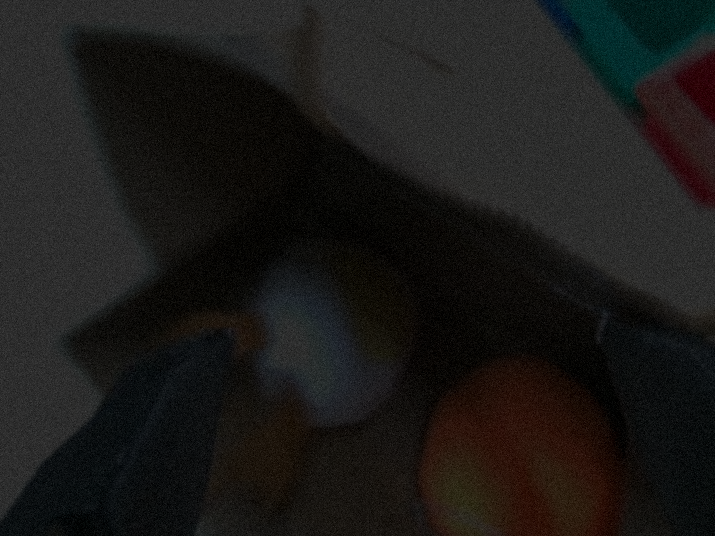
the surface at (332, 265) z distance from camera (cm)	18.7
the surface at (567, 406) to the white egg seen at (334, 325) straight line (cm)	7.6
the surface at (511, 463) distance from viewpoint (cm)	15.2
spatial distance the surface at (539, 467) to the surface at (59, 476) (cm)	12.8
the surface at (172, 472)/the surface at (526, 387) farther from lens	surface at (526, 387)
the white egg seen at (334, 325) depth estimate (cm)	17.7
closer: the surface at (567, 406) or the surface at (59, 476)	surface at (59, 476)
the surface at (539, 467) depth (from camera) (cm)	14.9
